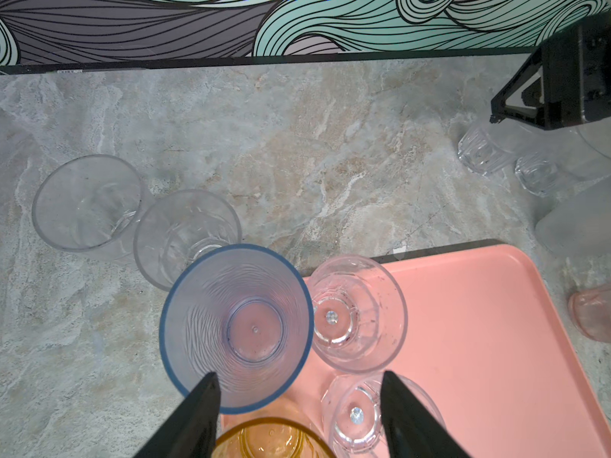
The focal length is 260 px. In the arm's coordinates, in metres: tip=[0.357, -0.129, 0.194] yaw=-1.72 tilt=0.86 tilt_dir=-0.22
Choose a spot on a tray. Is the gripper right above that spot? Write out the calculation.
Tray: at (487, 352)
Where the gripper would land: (293, 368)
Gap right in the image: about 0.224 m
Gap up in the image: about 0.003 m
Image right, in the arm's axes = (cos(yaw), sin(yaw)) = (cos(-1.72), sin(-1.72)) = (-0.149, -0.989)
Image up, in the arm's axes = (-sin(yaw), cos(yaw)) = (0.989, -0.149)
Move = gap right * image right + gap up * image up = 0.224 * (-0.149, -0.989) + 0.003 * (0.989, -0.149) = (-0.030, -0.222) m
Target = tip + move = (0.357, -0.129) + (-0.030, -0.222) = (0.327, -0.351) m
Distance to move = sqrt((-0.030)^2 + (-0.222)^2) = 0.224 m
Lined up (within 0.02 m)? 0.224 >= 0.02, so no
